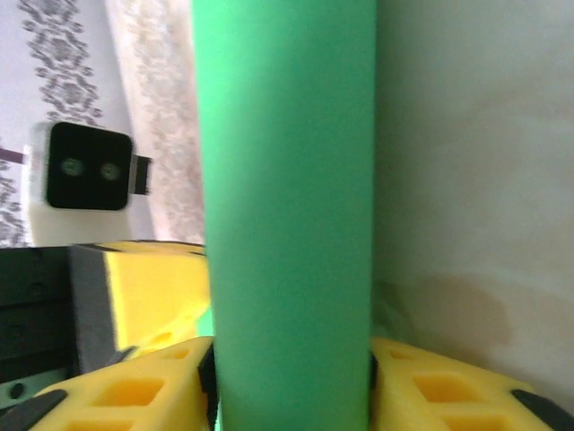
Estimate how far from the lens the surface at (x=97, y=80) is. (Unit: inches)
20.7 in.
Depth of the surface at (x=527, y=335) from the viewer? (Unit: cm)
6.9 cm.
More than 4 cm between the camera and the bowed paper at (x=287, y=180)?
Yes.
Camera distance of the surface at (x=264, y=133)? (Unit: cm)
6.3 cm.
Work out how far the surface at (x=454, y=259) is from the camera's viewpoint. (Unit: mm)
80 mm.
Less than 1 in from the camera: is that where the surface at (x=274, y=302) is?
No.
